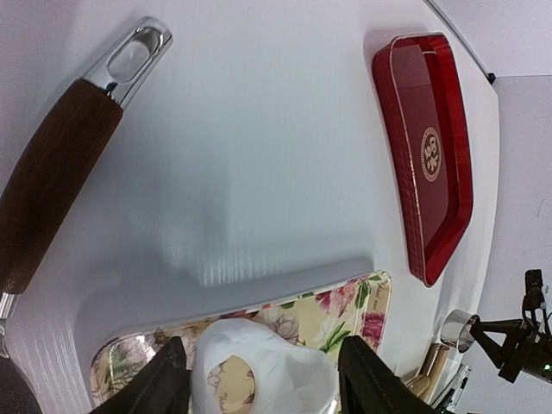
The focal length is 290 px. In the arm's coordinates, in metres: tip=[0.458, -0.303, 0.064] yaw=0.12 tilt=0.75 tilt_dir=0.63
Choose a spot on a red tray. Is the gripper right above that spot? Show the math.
Red tray: pixel (412, 69)
Where the gripper would land: (198, 298)
Gap right in the picture: about 0.210 m
Gap up in the picture: about 0.162 m
Picture right, in the arm's axes = (cos(yaw), sin(yaw)) = (cos(0.12), sin(0.12)) = (0.993, 0.120)
Picture up, in the arm's axes = (-sin(yaw), cos(yaw)) = (-0.120, 0.993)
Move = gap right * picture right + gap up * picture up = 0.210 * (0.993, 0.120) + 0.162 * (-0.120, 0.993) = (0.189, 0.186) m
New position = tip + move = (0.458, -0.303) + (0.189, 0.186) = (0.647, -0.117) m
Distance to move = sqrt(0.189^2 + 0.186^2) = 0.265 m
Lined up (within 0.02 m)? 0.265 >= 0.02, so no
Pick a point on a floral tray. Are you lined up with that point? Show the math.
Floral tray: pixel (313, 319)
Where the gripper would land: (198, 298)
Gap right in the picture: about 0.077 m
Gap up in the picture: about -0.036 m
Picture right, in the arm's axes = (cos(yaw), sin(yaw)) = (cos(0.12), sin(0.12)) = (0.993, 0.120)
Picture up, in the arm's axes = (-sin(yaw), cos(yaw)) = (-0.120, 0.993)
Move = gap right * picture right + gap up * picture up = 0.077 * (0.993, 0.120) + (-0.036) * (-0.120, 0.993) = (0.081, -0.027) m
New position = tip + move = (0.458, -0.303) + (0.081, -0.027) = (0.539, -0.330) m
Distance to move = sqrt(0.081^2 + (-0.027)^2) = 0.085 m
Lined up (within 0.02 m)? 0.085 >= 0.02, so no
